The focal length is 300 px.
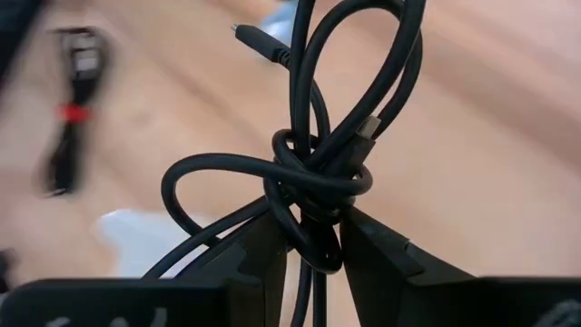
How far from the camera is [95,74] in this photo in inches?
12.55

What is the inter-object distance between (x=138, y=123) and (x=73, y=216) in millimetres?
137

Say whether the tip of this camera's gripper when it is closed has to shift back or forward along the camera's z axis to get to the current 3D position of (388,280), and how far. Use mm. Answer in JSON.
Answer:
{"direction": "back", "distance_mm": 45}

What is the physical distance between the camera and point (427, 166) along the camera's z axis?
0.21 m

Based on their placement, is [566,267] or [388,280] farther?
[566,267]

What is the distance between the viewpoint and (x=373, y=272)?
0.07 m

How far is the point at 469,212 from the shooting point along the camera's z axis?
20.5cm

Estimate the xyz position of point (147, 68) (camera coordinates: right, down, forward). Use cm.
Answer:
(-14.6, -10.0, 30.3)

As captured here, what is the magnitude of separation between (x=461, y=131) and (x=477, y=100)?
0.079 ft

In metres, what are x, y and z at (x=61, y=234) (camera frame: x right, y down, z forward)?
(-0.262, 0.080, 0.336)

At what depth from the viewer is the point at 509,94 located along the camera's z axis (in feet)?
0.66

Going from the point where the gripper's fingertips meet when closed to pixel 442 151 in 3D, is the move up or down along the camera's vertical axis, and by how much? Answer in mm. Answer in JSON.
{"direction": "up", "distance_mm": 29}

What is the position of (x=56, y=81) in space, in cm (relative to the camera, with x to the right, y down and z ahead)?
(-28.2, -10.3, 35.5)

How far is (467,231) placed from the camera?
20.4 cm

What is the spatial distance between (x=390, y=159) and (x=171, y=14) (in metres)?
0.26

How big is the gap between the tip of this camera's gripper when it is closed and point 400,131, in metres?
0.14

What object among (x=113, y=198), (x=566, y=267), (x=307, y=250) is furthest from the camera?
(x=113, y=198)

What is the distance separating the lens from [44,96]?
1.187ft

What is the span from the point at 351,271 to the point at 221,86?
0.739 ft

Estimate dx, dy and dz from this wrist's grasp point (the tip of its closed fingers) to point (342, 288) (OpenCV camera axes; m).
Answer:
(0.032, 0.076, 0.117)

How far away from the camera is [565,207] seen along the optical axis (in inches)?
7.45

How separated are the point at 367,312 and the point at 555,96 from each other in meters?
0.21

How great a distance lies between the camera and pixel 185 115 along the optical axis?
0.929ft

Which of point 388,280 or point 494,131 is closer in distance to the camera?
point 388,280

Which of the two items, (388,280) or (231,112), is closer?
(388,280)

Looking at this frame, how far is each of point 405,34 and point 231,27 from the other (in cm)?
22.3

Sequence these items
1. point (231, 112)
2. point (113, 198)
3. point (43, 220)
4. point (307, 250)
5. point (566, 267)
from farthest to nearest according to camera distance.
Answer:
point (43, 220), point (113, 198), point (231, 112), point (566, 267), point (307, 250)
